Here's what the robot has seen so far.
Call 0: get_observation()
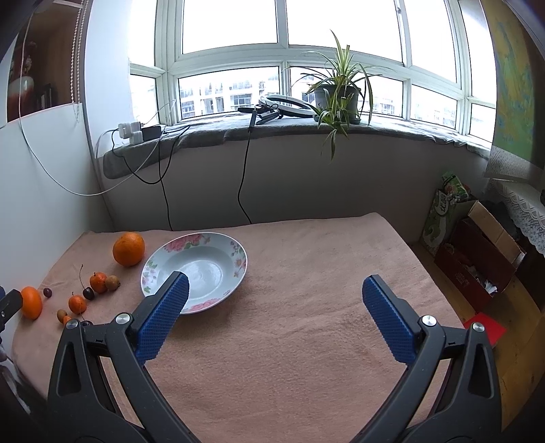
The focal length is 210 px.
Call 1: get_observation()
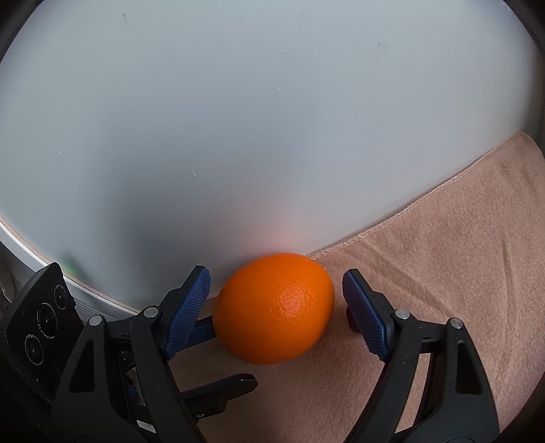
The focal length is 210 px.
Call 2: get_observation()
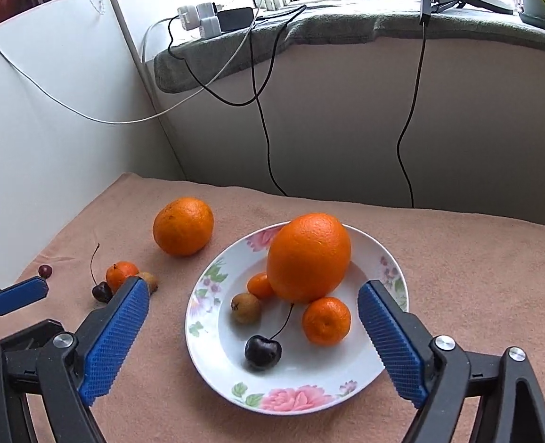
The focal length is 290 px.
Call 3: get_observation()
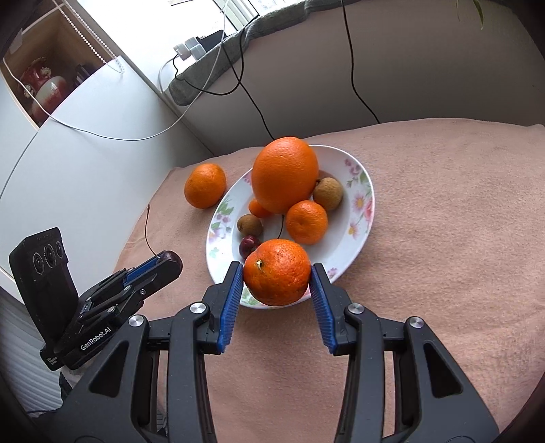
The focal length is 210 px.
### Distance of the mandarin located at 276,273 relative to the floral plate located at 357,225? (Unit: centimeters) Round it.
8

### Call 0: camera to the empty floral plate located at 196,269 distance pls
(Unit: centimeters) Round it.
33

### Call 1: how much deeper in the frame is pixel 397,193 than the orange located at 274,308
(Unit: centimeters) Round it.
3

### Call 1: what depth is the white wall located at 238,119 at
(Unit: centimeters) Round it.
7

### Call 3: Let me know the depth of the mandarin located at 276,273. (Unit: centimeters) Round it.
10

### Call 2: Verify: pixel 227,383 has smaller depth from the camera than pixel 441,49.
yes

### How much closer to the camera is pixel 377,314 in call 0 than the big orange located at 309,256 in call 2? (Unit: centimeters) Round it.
12

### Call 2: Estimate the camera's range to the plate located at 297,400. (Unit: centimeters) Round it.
17

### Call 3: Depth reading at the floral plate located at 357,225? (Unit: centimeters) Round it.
15

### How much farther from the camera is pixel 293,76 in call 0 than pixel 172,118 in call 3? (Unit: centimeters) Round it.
55

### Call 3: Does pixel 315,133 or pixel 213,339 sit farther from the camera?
pixel 315,133

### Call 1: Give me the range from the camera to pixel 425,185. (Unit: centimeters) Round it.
11

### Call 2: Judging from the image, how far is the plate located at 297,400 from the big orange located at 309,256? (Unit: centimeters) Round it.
10

